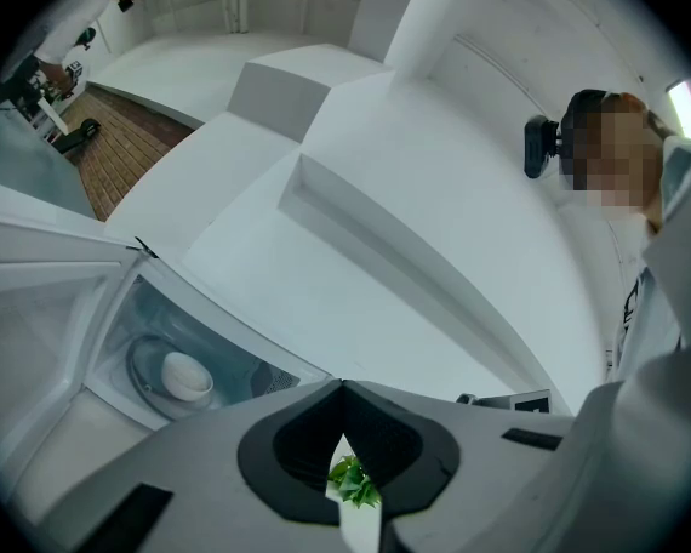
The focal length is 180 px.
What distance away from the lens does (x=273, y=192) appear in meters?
0.55

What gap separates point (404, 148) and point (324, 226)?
0.46m

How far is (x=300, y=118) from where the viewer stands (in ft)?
1.51

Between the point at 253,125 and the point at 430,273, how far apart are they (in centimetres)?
83.8

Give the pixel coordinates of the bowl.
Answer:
[186,377]

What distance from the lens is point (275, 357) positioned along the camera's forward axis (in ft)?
0.80

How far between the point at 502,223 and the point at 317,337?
3.170ft

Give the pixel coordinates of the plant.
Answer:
(354, 478)

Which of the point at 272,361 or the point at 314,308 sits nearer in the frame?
the point at 272,361

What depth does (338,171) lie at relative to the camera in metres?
0.54

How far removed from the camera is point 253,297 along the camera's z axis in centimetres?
54.5

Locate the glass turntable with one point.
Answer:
[141,368]

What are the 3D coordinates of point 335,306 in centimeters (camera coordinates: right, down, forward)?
(-3.4, 9.9, 59.9)

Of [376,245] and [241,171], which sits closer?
[241,171]

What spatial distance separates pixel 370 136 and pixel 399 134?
0.511 ft

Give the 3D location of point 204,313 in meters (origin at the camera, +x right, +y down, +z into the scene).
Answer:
(-0.175, 0.044, 0.191)

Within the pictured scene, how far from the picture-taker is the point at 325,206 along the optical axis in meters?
0.67

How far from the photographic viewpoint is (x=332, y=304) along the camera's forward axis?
0.60 metres

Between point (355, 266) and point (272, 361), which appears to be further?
point (355, 266)

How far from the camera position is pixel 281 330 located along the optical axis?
21.38 inches
